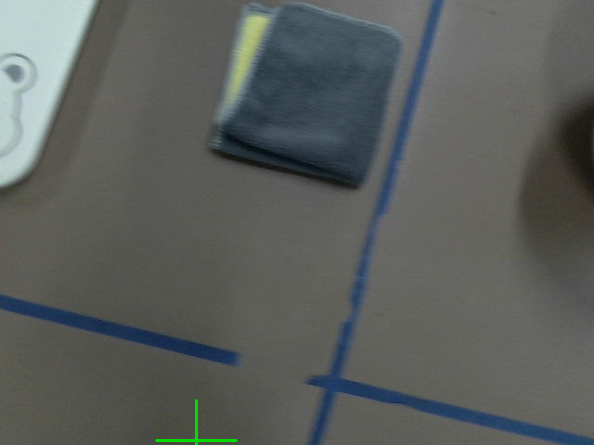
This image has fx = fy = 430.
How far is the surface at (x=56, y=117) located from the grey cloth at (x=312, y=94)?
19.2 centimetres
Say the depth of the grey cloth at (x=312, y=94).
32.6 centimetres
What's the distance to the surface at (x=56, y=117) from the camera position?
31.8 centimetres
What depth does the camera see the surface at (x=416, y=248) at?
33.1 centimetres
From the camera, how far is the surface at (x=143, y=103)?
32.5 centimetres
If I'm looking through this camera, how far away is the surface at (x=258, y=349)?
31.3 centimetres
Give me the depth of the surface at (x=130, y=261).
31.2 centimetres
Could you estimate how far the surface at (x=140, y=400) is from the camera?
30.2 centimetres
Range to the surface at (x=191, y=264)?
31.5 centimetres
